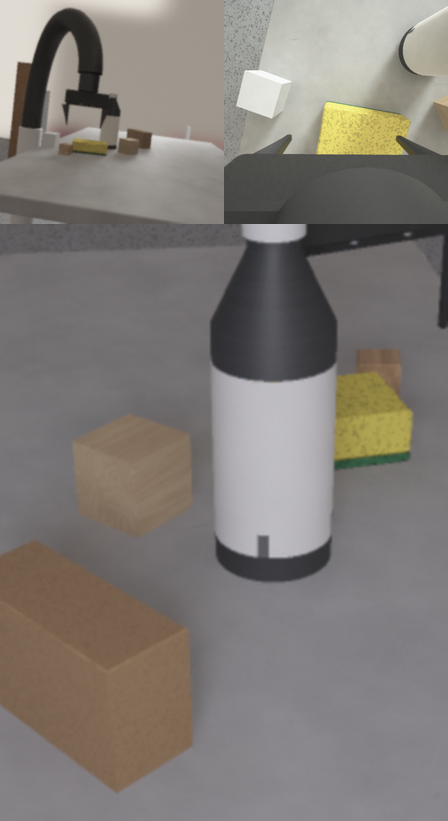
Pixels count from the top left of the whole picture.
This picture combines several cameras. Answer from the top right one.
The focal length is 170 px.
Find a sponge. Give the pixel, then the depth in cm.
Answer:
(360,130), 20.8 cm

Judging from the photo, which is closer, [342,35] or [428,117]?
[342,35]

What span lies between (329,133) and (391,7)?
0.17m

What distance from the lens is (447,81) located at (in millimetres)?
226

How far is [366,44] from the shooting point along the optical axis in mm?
216

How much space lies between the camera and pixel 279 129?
244mm

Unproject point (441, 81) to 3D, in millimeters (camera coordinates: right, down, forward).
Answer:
(138, -40, 226)

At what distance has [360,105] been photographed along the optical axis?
9.24 inches

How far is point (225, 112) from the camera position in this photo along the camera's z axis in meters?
1.08

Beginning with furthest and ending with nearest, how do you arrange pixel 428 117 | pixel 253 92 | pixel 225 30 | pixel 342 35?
pixel 225 30, pixel 428 117, pixel 342 35, pixel 253 92

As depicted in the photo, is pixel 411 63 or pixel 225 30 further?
pixel 225 30

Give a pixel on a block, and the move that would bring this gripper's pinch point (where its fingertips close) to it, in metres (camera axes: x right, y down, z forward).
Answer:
(263, 93), offset (-0.088, -0.045, 0.023)

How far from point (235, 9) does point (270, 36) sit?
3.228ft

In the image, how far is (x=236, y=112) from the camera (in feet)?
3.55

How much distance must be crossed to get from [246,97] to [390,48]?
18.1 cm

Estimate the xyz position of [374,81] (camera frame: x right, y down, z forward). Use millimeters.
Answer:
(51, -41, 227)

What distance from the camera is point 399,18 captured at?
0.21m

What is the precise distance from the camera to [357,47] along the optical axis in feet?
0.71

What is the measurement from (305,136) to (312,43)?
12.5 cm
